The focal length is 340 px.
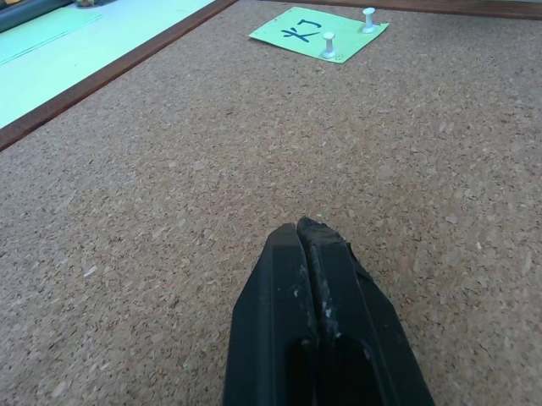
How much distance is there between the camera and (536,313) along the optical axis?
8.4 cm

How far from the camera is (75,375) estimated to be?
0.091m

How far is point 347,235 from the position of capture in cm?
10.8

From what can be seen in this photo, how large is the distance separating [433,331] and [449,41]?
0.162 m

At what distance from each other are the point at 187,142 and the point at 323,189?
69mm

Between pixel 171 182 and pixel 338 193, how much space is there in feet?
0.220

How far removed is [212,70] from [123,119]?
5.9cm

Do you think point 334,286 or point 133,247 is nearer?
point 334,286

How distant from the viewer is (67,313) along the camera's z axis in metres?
0.104

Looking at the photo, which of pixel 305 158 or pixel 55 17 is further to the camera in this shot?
pixel 55 17

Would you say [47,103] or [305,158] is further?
[47,103]

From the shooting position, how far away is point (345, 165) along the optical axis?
0.421 ft

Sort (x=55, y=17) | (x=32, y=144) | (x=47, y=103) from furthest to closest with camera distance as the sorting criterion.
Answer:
(x=55, y=17) > (x=47, y=103) > (x=32, y=144)

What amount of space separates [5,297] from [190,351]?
0.071 m

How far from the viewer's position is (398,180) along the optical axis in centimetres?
11.9

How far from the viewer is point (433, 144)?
5.07 inches

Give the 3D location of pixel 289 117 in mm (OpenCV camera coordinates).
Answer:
(8, -41, 153)

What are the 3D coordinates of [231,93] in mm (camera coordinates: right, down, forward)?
(-21, -60, 174)

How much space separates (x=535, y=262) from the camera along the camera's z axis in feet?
0.304

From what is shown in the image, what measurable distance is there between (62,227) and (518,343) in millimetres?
152

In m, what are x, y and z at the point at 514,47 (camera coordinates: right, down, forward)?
(0.122, -0.080, 0.164)

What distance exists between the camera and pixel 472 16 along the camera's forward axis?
19.2cm

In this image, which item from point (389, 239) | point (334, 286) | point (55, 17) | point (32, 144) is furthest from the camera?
point (55, 17)
